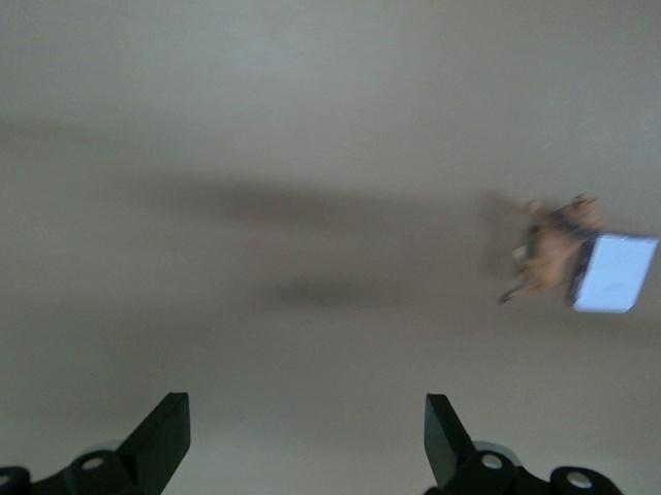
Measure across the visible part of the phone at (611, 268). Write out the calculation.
True span ≈ 9.1 cm
Opposite edges: (596, 312), (624, 234)
Span in pixels = sqrt((624 - 596)^2 + (312 - 234)^2) = 83 px
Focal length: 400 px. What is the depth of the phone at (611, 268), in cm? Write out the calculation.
Distance from the camera = focal length * true span / span in pixels = 400 * 9.1 / 83 = 43.9 cm
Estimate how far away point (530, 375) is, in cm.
47.1
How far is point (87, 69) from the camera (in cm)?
31.4
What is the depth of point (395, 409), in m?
0.461
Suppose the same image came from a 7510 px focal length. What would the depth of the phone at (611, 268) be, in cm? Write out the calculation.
Distance from the camera = focal length * true span / span in pixels = 7510 * 9.1 / 83 = 823.4 cm
